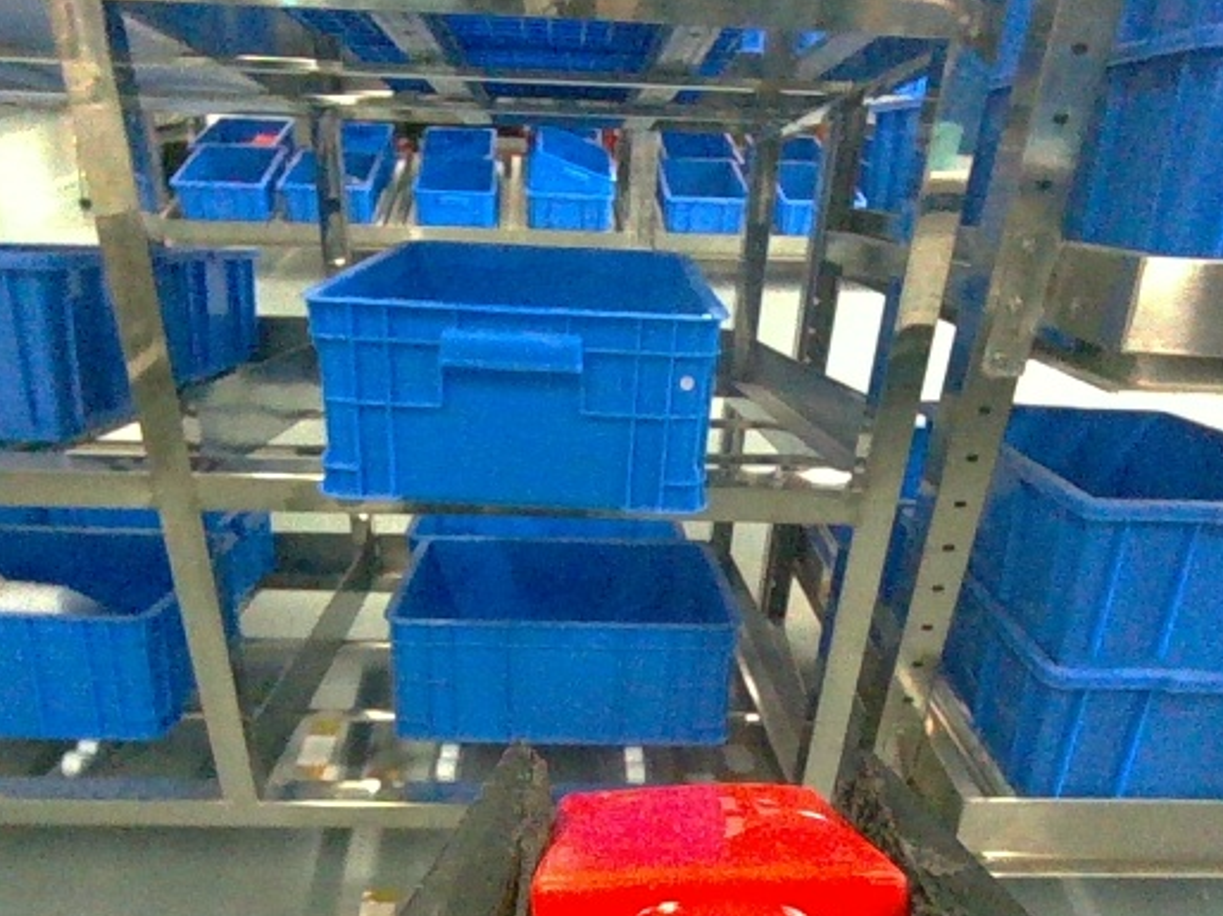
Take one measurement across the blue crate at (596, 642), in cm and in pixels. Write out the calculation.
Real size ≈ 40.0 cm
Edge pixels: (393, 639), (733, 645)
Apparent size = √((733 − 393)² + (645 − 639)²) = 340 px
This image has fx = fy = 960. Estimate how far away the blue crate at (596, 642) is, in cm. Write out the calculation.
Depth = focal length × real size ÷ apparent size = 960 × 40.0 ÷ 340 = 112.9 cm
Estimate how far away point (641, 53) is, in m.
0.874
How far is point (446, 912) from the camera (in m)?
0.075
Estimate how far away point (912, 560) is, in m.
0.989
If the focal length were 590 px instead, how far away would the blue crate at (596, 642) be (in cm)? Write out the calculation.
Depth = focal length × real size ÷ apparent size = 590 × 40.0 ÷ 340 = 69.4 cm
